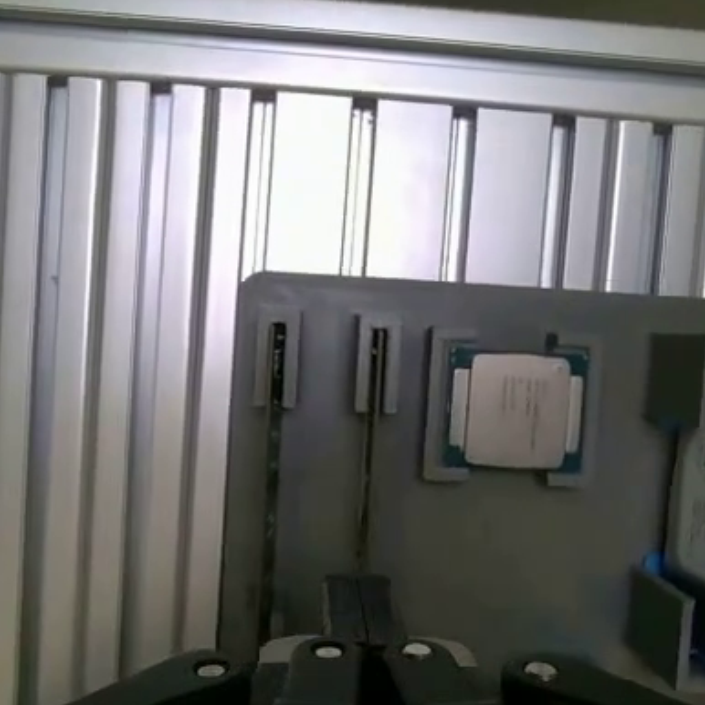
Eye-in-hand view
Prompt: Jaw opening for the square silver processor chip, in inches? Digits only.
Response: 1.5

